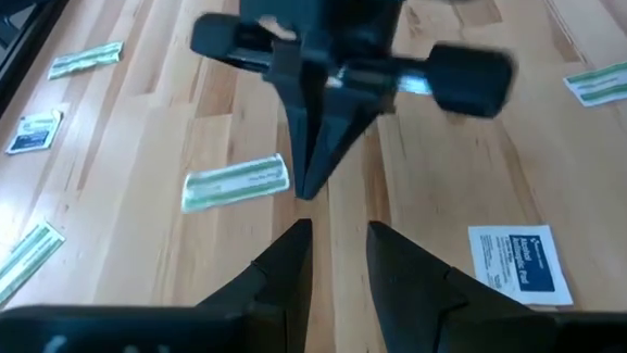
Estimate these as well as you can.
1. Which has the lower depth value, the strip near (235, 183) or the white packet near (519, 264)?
The white packet
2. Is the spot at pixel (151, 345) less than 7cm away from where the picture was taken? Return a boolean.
True
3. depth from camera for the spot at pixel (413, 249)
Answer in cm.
8.5cm
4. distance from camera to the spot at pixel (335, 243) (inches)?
9.9in
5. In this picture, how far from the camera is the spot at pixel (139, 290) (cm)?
25.7cm
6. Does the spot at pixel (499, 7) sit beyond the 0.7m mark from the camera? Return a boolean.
False
